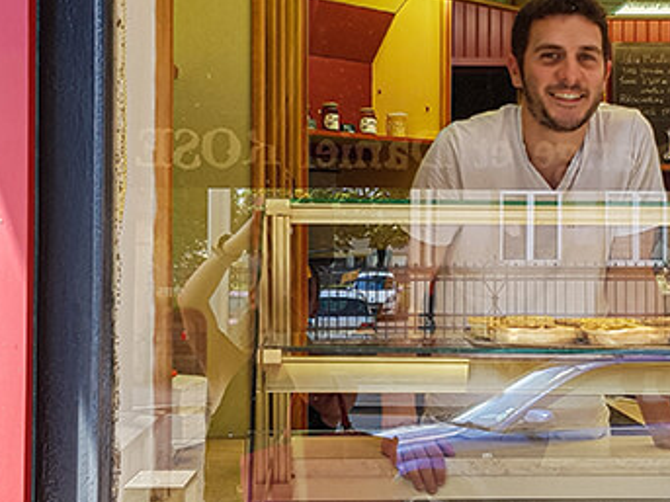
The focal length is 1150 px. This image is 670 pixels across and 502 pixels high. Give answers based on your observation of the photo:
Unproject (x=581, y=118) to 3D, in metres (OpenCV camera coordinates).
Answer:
(0.55, -0.29, 2.51)

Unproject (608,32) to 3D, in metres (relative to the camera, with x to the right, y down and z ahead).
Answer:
(0.63, -0.50, 2.57)

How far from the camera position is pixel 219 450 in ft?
5.52

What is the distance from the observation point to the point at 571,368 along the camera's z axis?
7.20ft

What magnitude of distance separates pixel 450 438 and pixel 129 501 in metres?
0.88

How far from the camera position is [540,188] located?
7.92ft

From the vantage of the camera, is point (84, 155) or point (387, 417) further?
point (387, 417)

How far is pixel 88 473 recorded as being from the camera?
136cm

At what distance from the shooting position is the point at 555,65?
2.54 m

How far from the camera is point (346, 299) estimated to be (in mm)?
2201

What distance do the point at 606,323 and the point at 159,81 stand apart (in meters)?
1.20

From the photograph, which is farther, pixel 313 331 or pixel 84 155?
pixel 313 331

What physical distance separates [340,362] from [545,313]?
1.67ft

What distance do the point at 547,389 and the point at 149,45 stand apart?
112 centimetres

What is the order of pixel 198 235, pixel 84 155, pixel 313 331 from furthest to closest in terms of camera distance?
1. pixel 313 331
2. pixel 198 235
3. pixel 84 155

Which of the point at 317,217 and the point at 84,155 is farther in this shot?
the point at 317,217

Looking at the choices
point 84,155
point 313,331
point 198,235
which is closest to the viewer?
point 84,155

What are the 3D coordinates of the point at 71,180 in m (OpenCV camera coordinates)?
(-0.30, -0.08, 1.34)

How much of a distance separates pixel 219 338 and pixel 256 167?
28cm

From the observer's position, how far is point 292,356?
208 cm

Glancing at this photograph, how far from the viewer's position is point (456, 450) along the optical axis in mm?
2178

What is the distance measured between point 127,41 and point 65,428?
0.46 m

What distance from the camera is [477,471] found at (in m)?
2.17
